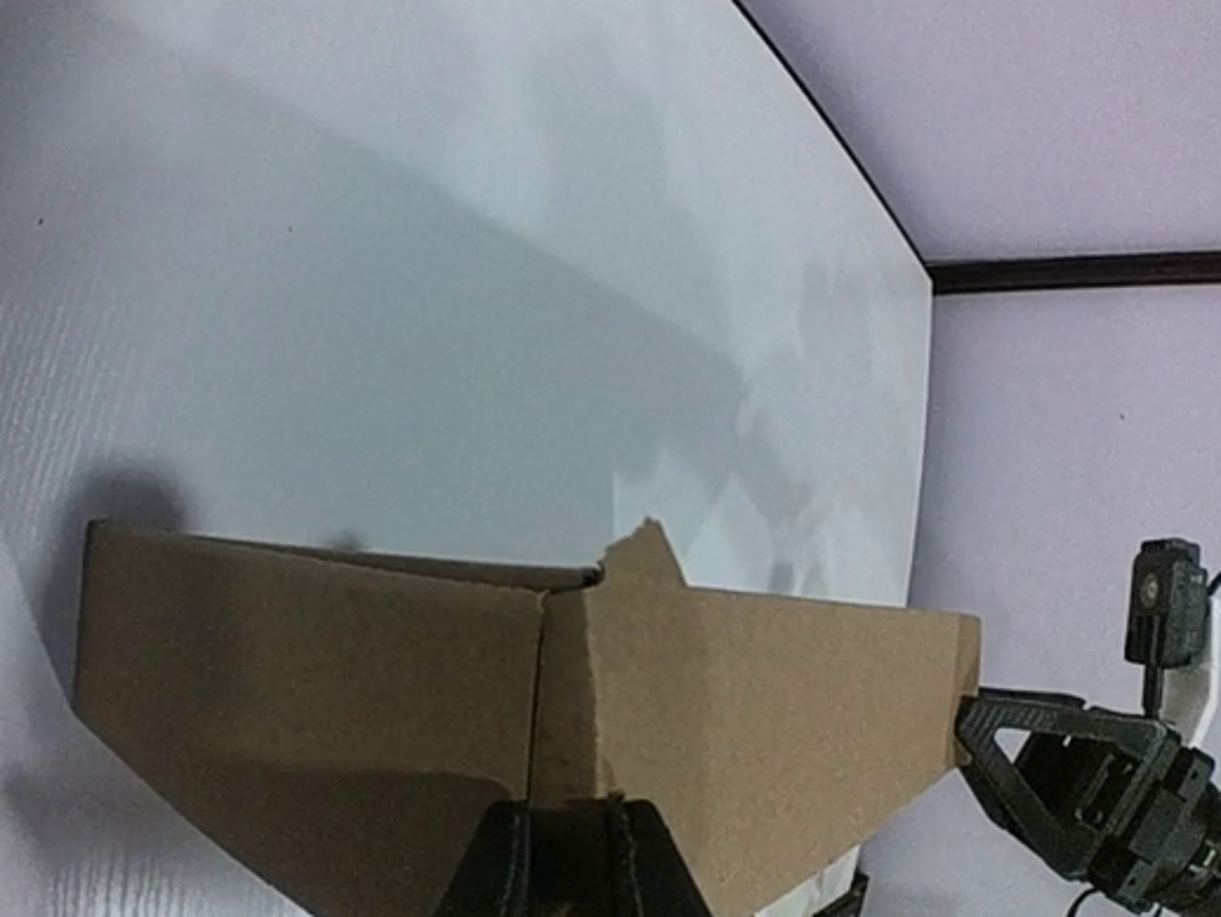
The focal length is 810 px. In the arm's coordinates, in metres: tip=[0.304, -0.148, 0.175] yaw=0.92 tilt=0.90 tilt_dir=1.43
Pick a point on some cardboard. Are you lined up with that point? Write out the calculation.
Cardboard: pixel (333, 708)
Spot straight below the gripper: (116, 587)
Error right in the picture ≈ -0.007 m (measured parallel to the ground, though from here the point appears right of the landing spot)
Error up in the picture ≈ 0.010 m (measured parallel to the ground, though from here the point appears below the landing spot)
Picture right, in the arm's axes = (cos(yaw), sin(yaw)) = (cos(0.92), sin(0.92)) = (0.606, 0.796)
Picture up, in the arm's axes = (-sin(yaw), cos(yaw)) = (-0.796, 0.606)
Move = error right * picture right + error up * picture up = -0.007 * (0.606, 0.796) + 0.010 * (-0.796, 0.606) = (-0.012, 0.000) m
Target = tip + move = (0.304, -0.148) + (-0.012, 0.000) = (0.292, -0.148) m
Distance to move = sqrt((-0.012)^2 + 0.000^2) = 0.012 m
Lined up (within 0.02 m)? 0.012 < 0.02, so yes
